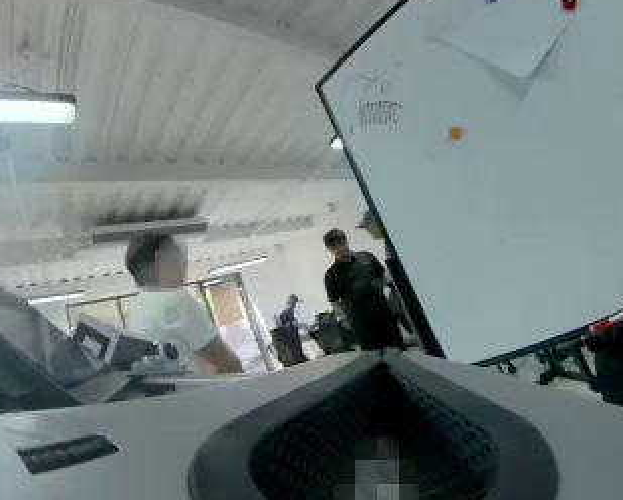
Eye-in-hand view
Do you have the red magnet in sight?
Yep
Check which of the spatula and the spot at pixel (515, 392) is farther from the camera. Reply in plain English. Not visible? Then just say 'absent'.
absent
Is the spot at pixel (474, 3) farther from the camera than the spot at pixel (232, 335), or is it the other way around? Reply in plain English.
Of the spot at pixel (474, 3) and the spot at pixel (232, 335), the more distant from the viewpoint is the spot at pixel (232, 335).
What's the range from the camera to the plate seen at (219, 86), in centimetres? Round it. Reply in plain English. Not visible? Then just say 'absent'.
absent
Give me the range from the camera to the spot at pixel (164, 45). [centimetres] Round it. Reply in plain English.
By my estimate, the spot at pixel (164, 45) is 178 centimeters from the camera.
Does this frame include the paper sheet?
Yep
